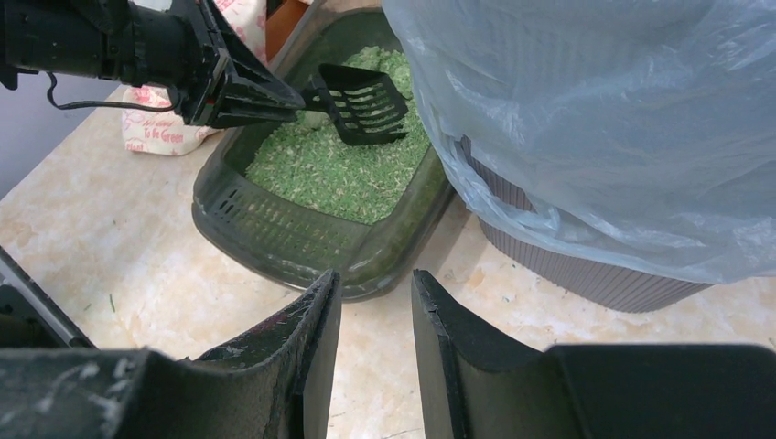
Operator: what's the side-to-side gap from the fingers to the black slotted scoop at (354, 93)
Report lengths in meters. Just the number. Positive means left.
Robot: +0.035
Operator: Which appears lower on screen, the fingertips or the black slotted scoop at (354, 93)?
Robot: the fingertips
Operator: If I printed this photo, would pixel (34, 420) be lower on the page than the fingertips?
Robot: yes
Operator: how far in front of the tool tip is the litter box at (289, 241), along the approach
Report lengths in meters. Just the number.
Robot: 0.139
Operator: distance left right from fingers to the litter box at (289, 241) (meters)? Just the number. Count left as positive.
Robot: +0.086
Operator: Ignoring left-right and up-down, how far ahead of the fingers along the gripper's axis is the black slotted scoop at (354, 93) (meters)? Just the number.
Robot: 0.331
